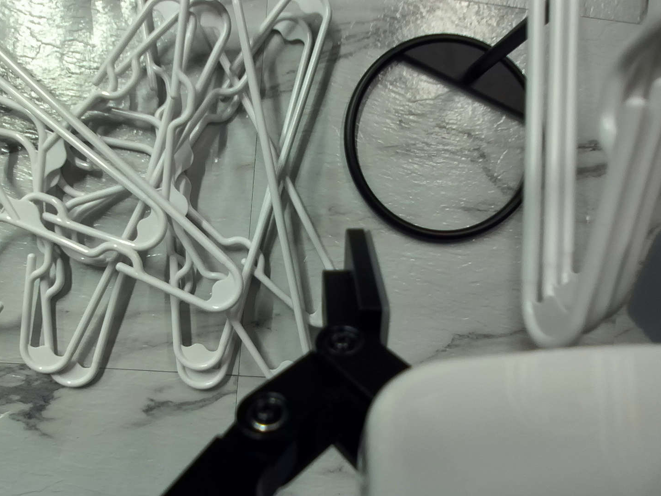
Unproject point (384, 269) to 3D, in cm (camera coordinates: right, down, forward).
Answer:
(4.2, 1.7, 38.8)

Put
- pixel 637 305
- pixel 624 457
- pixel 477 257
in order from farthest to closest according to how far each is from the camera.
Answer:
pixel 477 257 > pixel 637 305 > pixel 624 457

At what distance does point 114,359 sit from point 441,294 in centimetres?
25.8

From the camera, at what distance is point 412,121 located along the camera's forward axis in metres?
0.39

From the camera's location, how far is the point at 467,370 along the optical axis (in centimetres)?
7.7

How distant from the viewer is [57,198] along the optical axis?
347 millimetres

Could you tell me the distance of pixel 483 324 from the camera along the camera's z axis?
40.1cm

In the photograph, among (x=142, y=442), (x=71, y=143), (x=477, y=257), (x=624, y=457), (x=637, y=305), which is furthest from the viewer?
(x=477, y=257)

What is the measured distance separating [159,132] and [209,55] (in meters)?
0.07

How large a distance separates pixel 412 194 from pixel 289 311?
5.26 inches

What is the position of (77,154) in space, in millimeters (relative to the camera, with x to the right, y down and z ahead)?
(-183, -68, 344)

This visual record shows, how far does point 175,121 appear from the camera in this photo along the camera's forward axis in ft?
1.11

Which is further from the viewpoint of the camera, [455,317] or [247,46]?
[455,317]

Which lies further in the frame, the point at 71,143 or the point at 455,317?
the point at 455,317

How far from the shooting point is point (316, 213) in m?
0.38

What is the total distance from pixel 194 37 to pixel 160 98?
5.1 cm

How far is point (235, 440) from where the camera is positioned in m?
0.09

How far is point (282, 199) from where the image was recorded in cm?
37.5

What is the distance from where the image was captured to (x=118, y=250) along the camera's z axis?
337 millimetres

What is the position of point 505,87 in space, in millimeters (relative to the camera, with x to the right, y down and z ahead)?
(138, -127, 397)

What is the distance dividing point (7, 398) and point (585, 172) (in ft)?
1.58

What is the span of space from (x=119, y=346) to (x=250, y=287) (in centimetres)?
10.7

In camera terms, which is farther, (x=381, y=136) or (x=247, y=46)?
(x=381, y=136)
